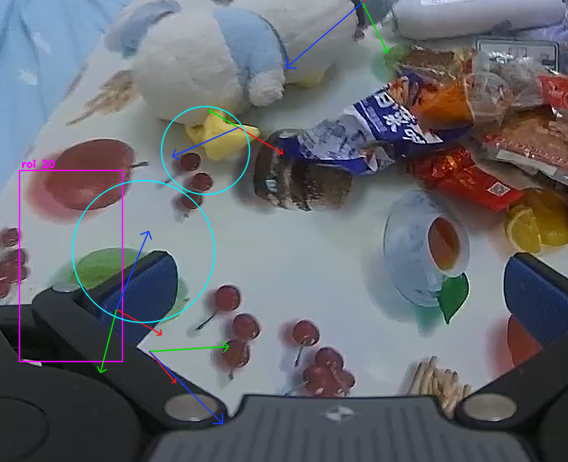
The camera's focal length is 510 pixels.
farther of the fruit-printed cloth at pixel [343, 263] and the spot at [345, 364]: the fruit-printed cloth at pixel [343, 263]
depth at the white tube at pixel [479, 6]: 51 centimeters
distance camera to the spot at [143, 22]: 56 centimeters
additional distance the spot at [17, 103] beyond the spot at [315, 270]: 11 centimeters
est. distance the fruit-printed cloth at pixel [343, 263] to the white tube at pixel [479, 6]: 35 centimeters
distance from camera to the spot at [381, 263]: 38 centimeters
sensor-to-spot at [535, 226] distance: 40 centimeters
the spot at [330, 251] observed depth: 39 centimeters
